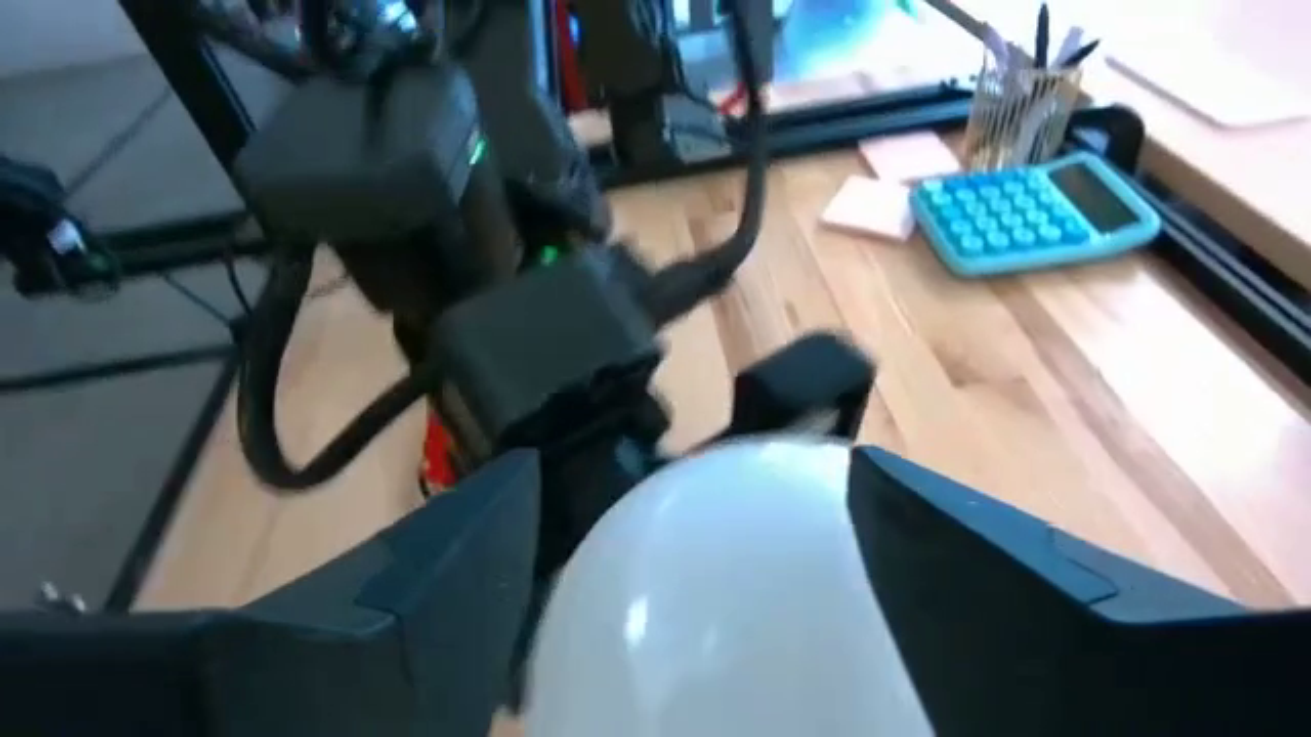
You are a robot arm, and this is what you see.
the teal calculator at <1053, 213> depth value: 50.3 cm
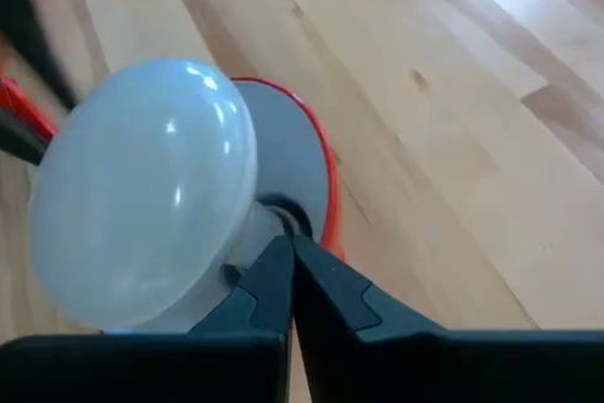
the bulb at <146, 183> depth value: 12.2 cm
